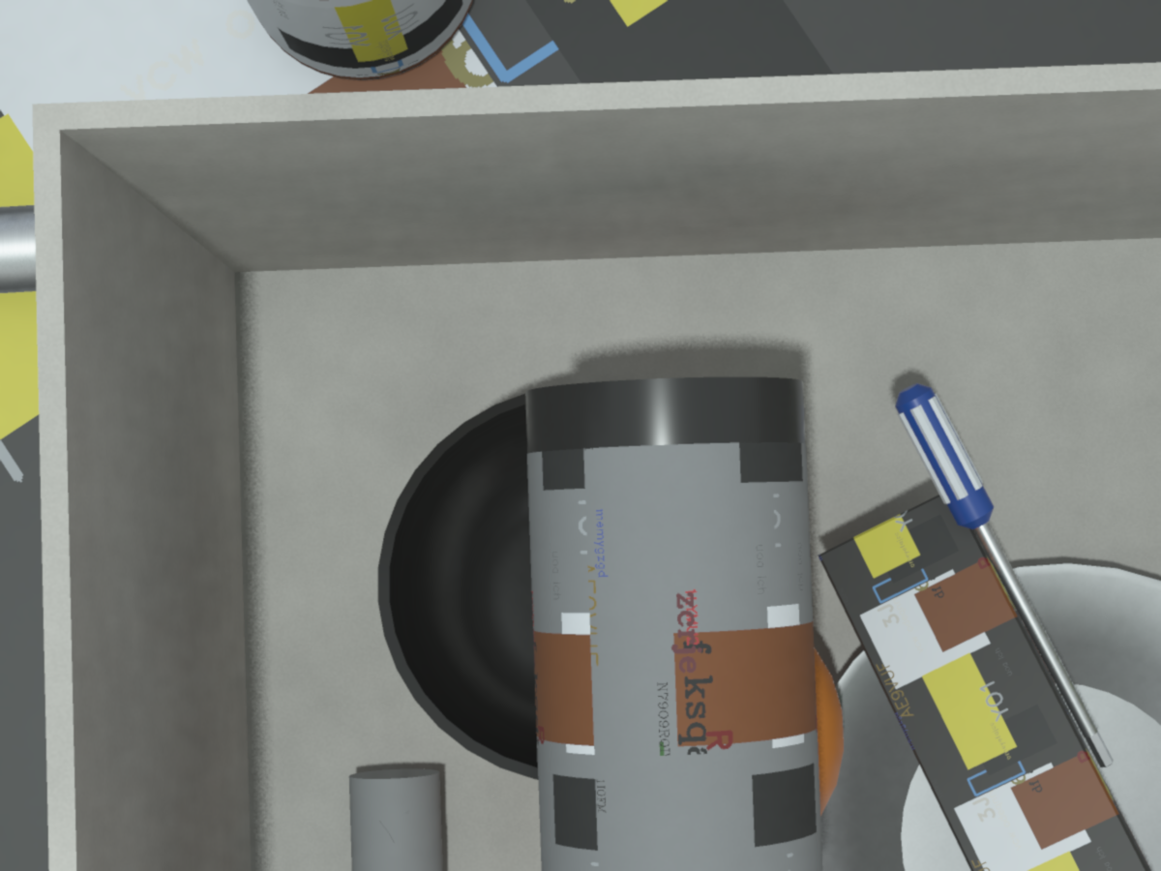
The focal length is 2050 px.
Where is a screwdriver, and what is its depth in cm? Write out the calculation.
Pixel: (975, 516)
Edge pixels: (907, 387), (1108, 766)
Size in the image = √((1108 - 907)² + (766 - 387)²) = 429 px
True size ≈ 12.1 cm
Distance = focal length · true size / size in the image = 2050 · 12.1 / 429 = 57.8 cm
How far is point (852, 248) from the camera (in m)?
0.642
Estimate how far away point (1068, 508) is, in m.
0.640
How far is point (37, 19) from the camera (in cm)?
65.2
